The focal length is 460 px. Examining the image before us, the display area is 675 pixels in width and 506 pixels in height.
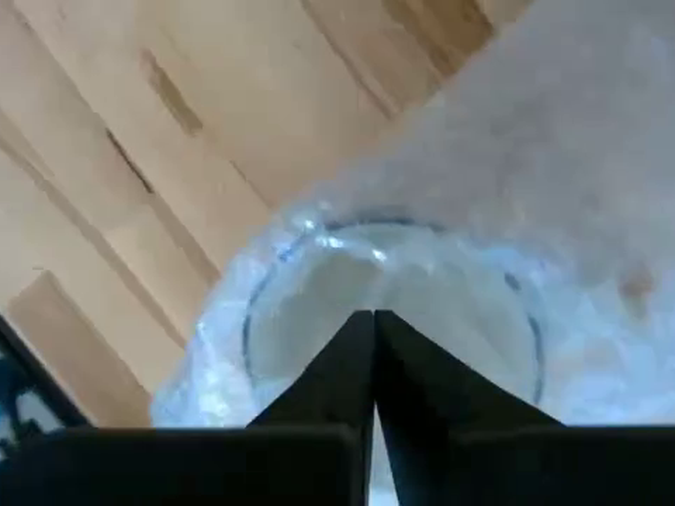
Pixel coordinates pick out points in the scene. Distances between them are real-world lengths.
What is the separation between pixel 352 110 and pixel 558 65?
9.2cm

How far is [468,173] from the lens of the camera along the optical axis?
0.698 feet

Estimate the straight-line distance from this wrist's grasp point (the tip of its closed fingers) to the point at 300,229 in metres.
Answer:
0.131

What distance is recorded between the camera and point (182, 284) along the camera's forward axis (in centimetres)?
25.1

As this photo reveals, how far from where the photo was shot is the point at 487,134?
20.8 cm

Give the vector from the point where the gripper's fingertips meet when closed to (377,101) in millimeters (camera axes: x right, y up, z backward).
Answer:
(9, 89, -103)

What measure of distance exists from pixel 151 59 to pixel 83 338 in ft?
0.542

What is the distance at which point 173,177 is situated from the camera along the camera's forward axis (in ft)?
0.780

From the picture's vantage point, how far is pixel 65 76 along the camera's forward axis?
0.234m

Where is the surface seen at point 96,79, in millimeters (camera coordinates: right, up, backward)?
(-124, 89, -232)

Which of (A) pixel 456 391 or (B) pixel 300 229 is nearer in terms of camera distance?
(A) pixel 456 391

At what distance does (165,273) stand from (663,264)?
24.9 centimetres

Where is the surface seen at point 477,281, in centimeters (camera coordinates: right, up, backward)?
(6.9, -1.4, -22.5)

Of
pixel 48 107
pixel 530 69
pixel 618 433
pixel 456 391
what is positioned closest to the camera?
pixel 618 433

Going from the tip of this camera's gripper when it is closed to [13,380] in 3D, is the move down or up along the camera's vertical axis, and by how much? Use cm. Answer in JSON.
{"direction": "down", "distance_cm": 6.2}

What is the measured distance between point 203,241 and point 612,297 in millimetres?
206

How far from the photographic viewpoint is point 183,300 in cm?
25.3

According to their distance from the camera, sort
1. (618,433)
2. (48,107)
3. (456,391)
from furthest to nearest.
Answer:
(48,107), (456,391), (618,433)

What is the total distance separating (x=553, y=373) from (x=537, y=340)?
0.063 feet

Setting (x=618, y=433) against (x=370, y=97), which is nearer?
(x=618, y=433)

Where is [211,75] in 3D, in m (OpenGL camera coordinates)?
(-0.062, 0.087, -0.222)

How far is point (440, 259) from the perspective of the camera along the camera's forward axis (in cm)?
22.5

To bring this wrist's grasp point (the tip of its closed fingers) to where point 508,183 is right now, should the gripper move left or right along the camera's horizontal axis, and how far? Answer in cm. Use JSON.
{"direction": "right", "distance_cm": 6.9}

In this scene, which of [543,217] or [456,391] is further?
[543,217]

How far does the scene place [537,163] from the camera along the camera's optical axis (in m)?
0.207

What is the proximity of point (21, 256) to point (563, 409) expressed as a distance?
0.313 meters

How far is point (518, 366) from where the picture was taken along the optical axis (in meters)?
0.230
